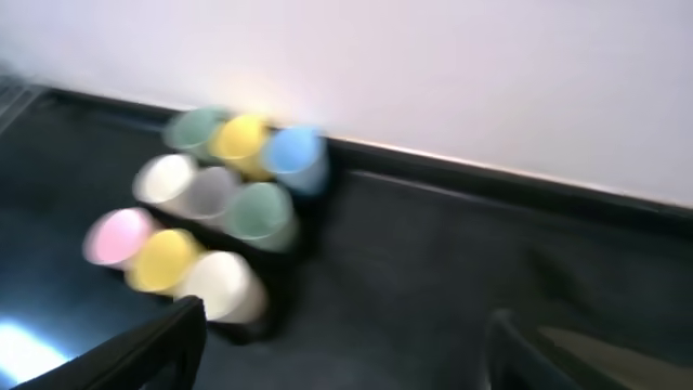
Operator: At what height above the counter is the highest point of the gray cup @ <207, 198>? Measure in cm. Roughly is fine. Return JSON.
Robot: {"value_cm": 9}
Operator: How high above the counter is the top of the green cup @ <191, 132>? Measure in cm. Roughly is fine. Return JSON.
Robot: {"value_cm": 9}
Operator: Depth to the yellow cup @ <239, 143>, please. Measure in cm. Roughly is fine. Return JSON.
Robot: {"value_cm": 49}
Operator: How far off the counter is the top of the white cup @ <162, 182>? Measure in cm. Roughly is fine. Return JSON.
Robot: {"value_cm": 9}
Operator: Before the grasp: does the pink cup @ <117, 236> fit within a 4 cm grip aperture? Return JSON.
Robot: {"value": false}
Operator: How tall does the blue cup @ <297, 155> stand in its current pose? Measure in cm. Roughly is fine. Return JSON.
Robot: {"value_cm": 8}
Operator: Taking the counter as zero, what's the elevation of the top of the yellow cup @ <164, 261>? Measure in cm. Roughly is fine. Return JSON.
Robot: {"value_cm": 9}
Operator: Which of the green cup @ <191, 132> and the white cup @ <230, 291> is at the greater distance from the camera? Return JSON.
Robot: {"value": "green cup"}
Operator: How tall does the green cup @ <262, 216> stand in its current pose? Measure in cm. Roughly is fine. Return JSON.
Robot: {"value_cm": 9}
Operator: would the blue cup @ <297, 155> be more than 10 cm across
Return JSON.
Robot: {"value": false}
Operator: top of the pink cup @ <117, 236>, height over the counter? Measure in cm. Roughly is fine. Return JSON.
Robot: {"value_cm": 9}
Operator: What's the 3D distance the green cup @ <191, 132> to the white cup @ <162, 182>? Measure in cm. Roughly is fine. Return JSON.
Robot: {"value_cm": 9}
